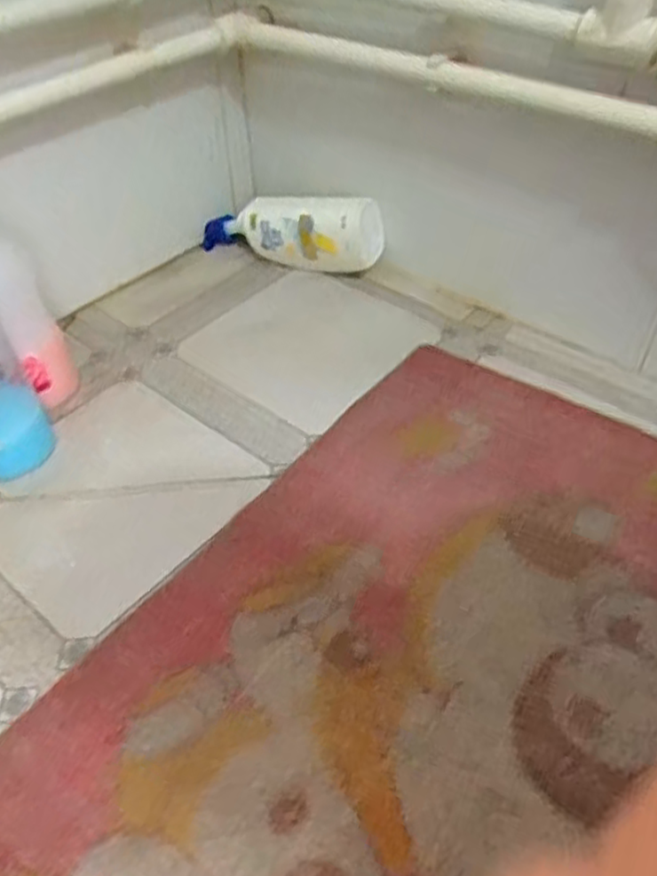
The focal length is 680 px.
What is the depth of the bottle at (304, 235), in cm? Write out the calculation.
Endpoints: (203, 233), (384, 236)
Physical size ≈ 24.7 cm
Apparent size = √((384 − 203)² + (236 − 233)²) = 181 px
Depth = focal length × physical size ÷ apparent size = 680 × 24.7 ÷ 181 = 92.8 cm
